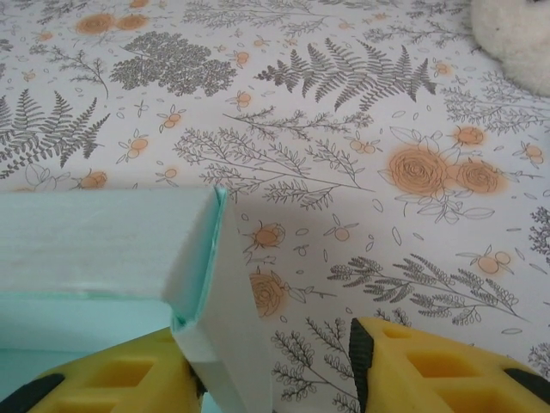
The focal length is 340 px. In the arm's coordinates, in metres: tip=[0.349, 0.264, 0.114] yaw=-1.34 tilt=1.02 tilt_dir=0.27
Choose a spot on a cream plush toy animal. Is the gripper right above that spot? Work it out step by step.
Cream plush toy animal: at (510, 27)
Where the gripper would land: (291, 378)
Offset right in the picture ≈ 0.184 m
Offset up in the picture ≈ 0.240 m
Picture right, in the arm's axes = (cos(yaw), sin(yaw)) = (cos(-1.34), sin(-1.34)) = (0.229, -0.973)
Picture up, in the arm's axes = (-sin(yaw), cos(yaw)) = (0.973, 0.229)
Move = offset right × picture right + offset up × picture up = 0.184 × (0.229, -0.973) + 0.240 × (0.973, 0.229) = (0.276, -0.124) m
New position = tip + move = (0.349, 0.264) + (0.276, -0.124) = (0.625, 0.140) m
Length of the move = √(0.276² + (-0.124)²) = 0.303 m
Lined up (within 0.02 m)? 0.303 ≥ 0.02, so no
